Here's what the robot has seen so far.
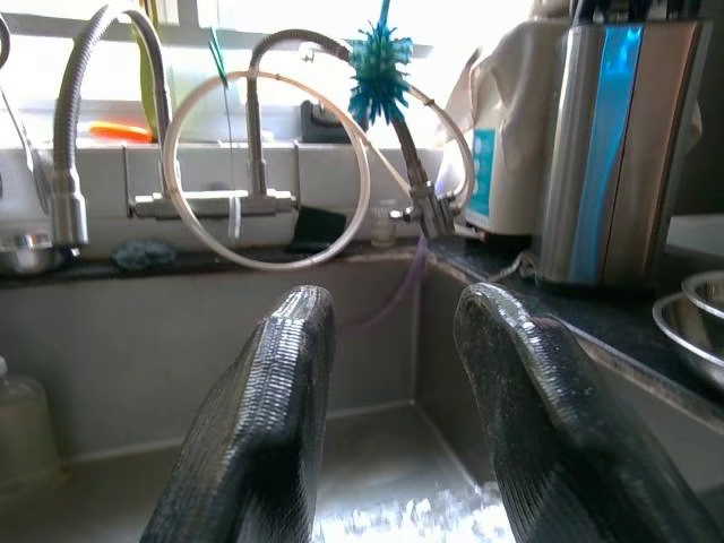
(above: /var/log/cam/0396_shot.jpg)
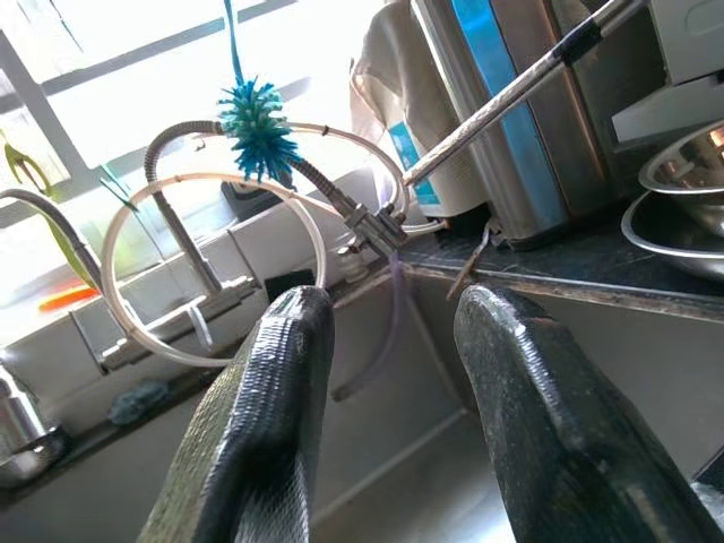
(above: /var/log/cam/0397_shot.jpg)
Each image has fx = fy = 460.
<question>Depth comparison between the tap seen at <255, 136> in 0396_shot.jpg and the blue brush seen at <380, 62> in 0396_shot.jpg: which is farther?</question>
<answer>The tap is further away.</answer>
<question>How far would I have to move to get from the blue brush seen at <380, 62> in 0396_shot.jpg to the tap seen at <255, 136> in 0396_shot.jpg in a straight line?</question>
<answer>approx 184 mm</answer>
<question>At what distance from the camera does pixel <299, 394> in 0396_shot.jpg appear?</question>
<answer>It's about 61 mm away.</answer>
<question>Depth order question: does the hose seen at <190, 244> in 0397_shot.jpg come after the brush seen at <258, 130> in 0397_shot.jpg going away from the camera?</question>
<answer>Yes</answer>
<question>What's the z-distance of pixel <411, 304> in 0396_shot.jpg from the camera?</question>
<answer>Somewhere near 600 mm.</answer>
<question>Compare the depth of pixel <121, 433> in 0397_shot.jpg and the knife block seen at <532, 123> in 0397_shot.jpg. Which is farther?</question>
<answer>Farther: pixel <121, 433> in 0397_shot.jpg</answer>
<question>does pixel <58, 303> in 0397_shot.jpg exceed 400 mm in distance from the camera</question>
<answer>Yes</answer>
